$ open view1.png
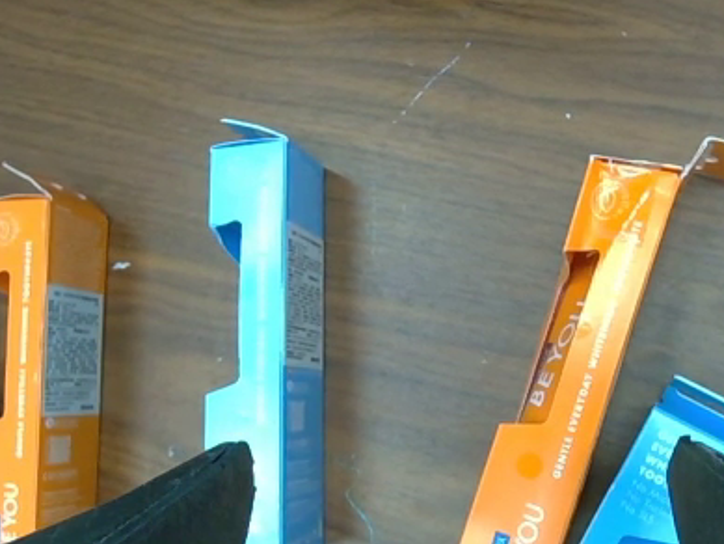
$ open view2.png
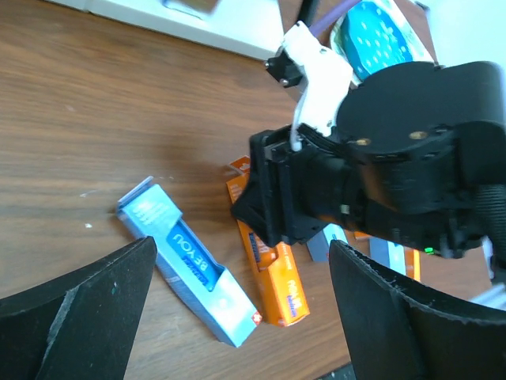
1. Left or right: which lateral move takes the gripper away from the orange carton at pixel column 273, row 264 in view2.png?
Left
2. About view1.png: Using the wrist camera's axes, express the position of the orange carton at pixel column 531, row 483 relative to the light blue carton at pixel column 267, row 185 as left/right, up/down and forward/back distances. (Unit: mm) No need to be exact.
Right by 95 millimeters, down by 106 millimeters, back by 29 millimeters
